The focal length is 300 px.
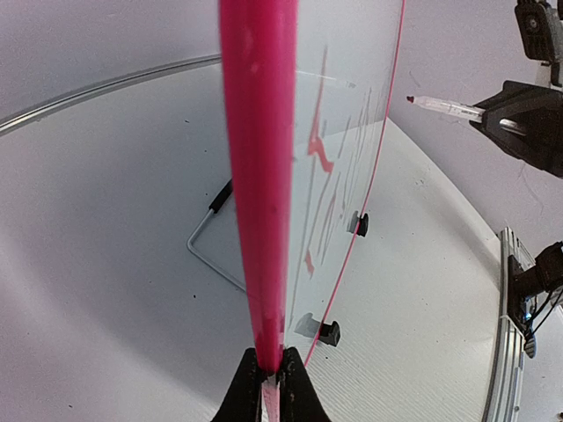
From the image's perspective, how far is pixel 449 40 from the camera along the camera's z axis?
51.8cm

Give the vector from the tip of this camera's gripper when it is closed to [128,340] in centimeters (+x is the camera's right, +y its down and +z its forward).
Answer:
(-11.8, 5.8, 11.3)

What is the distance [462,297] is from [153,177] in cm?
49.3

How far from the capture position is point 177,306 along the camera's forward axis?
0.242 m

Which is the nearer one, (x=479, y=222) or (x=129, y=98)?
(x=129, y=98)

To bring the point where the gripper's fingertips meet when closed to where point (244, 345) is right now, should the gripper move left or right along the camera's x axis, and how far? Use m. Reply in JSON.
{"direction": "left", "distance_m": 0.026}

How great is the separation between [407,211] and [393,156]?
139 millimetres

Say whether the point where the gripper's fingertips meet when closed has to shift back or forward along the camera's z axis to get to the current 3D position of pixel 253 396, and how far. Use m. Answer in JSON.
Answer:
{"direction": "back", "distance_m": 0.028}

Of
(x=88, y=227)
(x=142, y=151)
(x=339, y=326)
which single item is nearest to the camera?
(x=88, y=227)

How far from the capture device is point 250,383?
0.070m

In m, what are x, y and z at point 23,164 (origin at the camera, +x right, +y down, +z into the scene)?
(-0.267, -0.043, 0.239)

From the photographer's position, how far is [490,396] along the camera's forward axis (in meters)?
0.317

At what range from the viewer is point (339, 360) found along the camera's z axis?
0.272 m

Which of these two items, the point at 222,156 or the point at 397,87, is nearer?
the point at 222,156

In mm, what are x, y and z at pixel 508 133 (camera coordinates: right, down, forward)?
(176, -55, 173)

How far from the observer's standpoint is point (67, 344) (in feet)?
0.593

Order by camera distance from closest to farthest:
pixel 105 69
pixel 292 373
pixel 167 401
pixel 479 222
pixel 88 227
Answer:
pixel 292 373
pixel 167 401
pixel 88 227
pixel 105 69
pixel 479 222

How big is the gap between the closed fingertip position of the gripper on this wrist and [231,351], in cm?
16.8

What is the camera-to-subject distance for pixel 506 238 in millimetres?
593

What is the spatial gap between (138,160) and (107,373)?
0.727 feet

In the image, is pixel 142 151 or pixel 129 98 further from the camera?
pixel 129 98

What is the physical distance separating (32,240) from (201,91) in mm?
317

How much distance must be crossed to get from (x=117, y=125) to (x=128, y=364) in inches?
10.60

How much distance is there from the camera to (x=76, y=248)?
0.745 feet

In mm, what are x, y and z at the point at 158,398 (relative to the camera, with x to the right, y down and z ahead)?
(-91, 152, 190)

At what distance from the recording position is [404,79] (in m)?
0.627

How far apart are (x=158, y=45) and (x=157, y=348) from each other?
419 mm
